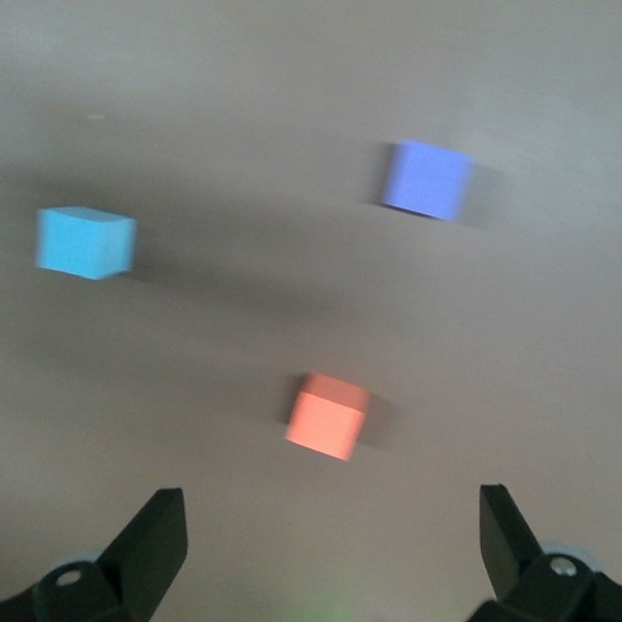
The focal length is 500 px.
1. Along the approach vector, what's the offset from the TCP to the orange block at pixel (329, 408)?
Approx. 0.351 metres
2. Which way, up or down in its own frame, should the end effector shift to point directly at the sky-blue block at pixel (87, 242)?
Up
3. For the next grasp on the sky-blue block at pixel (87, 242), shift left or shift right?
Left
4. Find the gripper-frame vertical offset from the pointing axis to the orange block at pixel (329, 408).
0.081 metres down
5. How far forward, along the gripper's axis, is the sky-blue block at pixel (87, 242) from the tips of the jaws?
Approx. 0.352 metres
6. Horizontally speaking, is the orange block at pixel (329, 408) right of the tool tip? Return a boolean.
False
